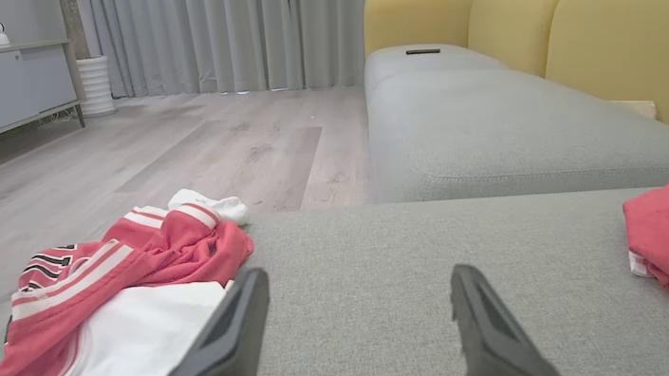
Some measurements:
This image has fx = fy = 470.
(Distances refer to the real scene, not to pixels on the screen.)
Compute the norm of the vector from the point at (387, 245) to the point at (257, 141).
204.7 centimetres

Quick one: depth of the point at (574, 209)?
45.6 centimetres

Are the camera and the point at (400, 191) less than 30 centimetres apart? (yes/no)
no

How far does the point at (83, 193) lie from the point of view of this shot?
182.3 centimetres

